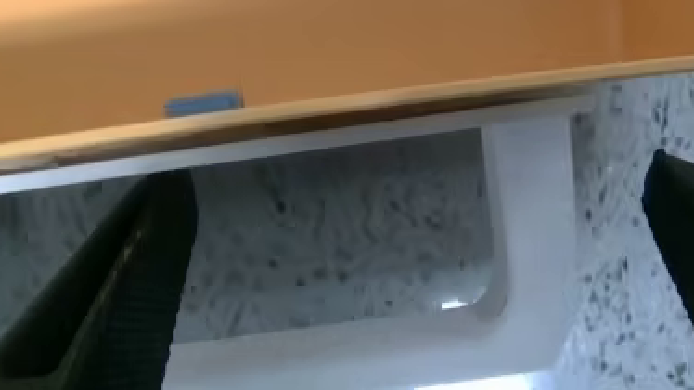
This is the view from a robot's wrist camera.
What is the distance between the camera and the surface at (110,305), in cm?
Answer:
Approx. 8.1 cm
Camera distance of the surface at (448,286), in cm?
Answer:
Approx. 16.1 cm
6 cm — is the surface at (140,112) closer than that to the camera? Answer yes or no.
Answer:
No
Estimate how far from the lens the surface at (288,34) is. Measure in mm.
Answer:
Approx. 141 mm
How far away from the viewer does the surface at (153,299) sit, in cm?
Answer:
Approx. 9.6 cm
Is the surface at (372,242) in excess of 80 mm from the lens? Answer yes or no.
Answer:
Yes
